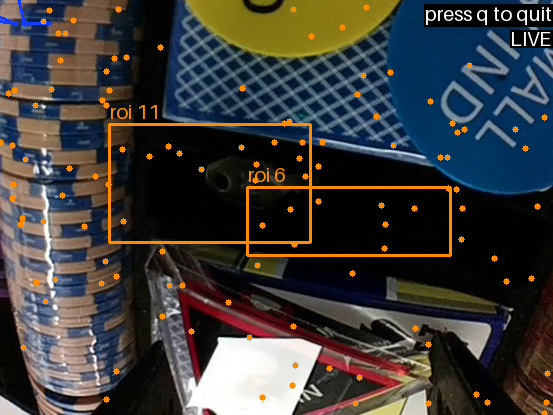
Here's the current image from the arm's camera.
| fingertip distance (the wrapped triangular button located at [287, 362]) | 0.8 cm |
